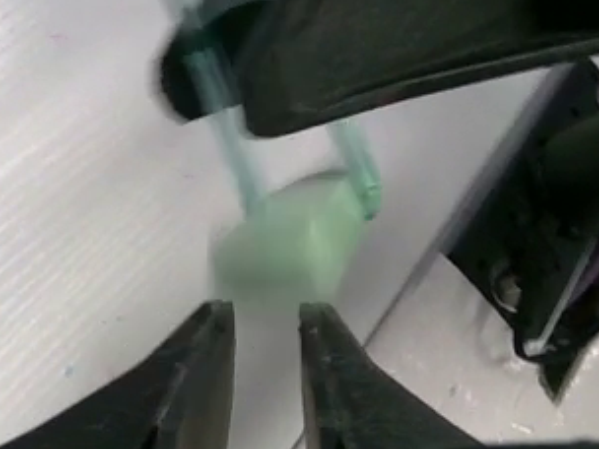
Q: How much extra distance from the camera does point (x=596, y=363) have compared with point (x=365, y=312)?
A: 3.1 inches.
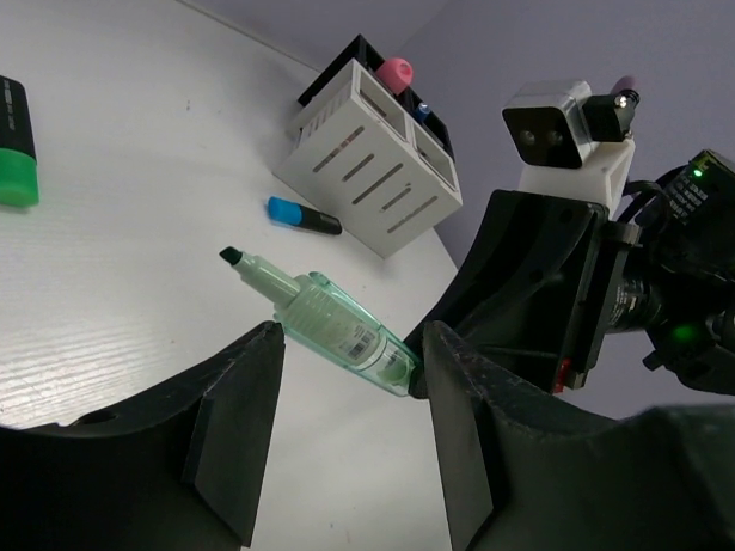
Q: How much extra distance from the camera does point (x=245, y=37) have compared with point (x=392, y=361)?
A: 18.2 inches.
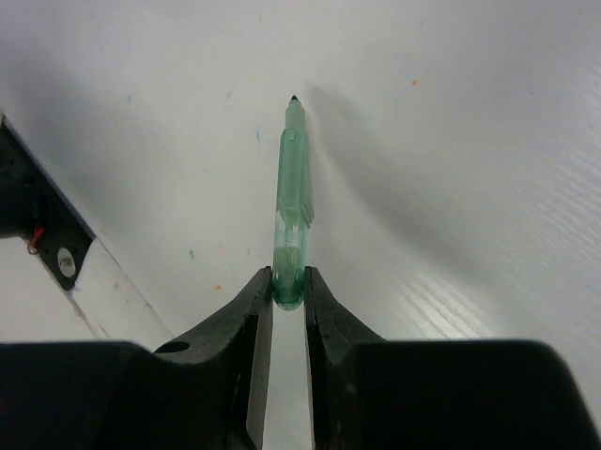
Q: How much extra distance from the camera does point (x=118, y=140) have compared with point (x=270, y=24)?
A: 3.6 inches.
